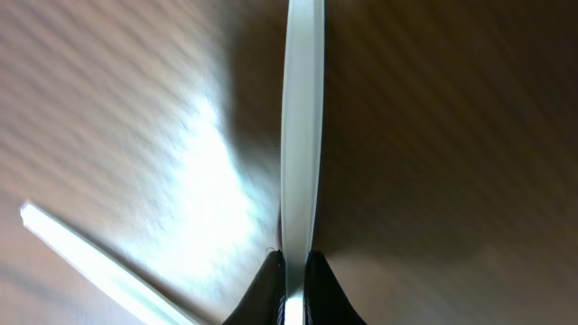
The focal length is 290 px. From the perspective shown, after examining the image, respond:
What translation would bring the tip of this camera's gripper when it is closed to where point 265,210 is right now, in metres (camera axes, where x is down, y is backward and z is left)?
(-0.017, -0.004, 0.008)

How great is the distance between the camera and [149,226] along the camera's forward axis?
107 mm

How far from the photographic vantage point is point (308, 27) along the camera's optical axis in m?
0.066

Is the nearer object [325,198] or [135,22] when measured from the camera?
[135,22]

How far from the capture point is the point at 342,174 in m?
0.091

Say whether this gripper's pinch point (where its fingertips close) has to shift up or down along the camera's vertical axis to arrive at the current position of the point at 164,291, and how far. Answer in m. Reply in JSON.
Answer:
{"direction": "down", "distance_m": 0.021}

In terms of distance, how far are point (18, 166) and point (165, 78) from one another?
0.211 ft

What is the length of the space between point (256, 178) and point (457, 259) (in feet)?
0.261

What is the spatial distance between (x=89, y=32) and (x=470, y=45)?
0.096 m

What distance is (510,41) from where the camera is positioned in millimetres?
71

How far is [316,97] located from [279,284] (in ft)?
0.163

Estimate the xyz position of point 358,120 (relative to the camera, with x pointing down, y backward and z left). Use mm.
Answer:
(-12, -83, -19)

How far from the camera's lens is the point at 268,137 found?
86 mm

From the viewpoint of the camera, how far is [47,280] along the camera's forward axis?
4.94 inches

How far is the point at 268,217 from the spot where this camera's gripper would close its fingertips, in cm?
1.7

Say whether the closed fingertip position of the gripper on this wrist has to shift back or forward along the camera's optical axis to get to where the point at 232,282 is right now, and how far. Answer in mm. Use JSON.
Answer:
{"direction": "forward", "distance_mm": 23}

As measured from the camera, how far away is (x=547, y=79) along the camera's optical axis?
7.5cm

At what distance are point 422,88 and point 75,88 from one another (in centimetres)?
9.6

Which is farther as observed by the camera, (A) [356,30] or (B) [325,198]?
(B) [325,198]

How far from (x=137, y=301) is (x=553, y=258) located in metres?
0.160

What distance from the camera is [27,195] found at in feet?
0.336

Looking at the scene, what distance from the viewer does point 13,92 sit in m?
0.084

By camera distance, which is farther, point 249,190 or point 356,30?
point 249,190

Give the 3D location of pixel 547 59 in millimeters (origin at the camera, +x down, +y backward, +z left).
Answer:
(-26, -72, -64)

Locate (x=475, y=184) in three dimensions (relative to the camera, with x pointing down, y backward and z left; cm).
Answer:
(0.7, -9.1, -5.7)
